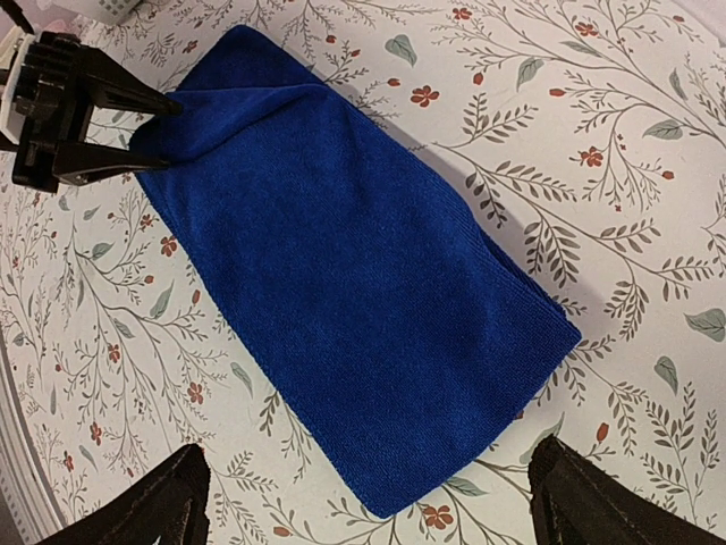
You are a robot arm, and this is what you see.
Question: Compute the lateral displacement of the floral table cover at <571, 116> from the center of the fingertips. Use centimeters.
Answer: right: 12.2 centimeters

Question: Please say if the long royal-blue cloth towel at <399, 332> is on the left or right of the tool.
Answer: right

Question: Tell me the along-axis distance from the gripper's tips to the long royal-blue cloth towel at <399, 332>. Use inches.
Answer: approximately 3.8 inches

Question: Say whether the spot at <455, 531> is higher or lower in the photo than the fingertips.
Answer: lower

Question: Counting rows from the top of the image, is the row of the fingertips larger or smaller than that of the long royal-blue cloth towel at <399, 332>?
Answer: larger

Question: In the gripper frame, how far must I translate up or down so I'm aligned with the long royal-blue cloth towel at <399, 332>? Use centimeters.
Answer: down: 2.1 centimeters

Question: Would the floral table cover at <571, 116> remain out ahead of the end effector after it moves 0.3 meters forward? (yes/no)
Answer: no

